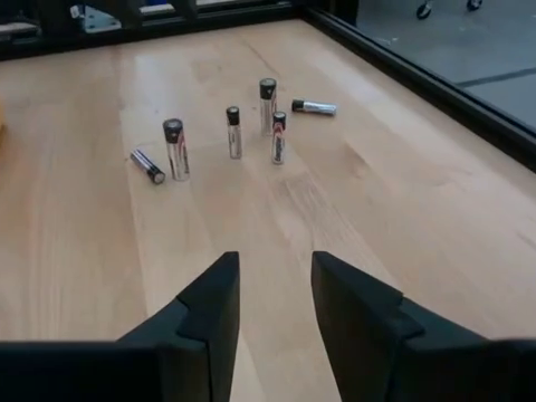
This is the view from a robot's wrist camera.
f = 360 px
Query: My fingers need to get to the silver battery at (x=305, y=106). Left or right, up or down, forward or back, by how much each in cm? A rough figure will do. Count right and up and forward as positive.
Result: (5, 2, 27)
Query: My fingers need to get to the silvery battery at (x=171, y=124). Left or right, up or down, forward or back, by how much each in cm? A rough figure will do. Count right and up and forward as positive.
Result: (-6, 2, 16)
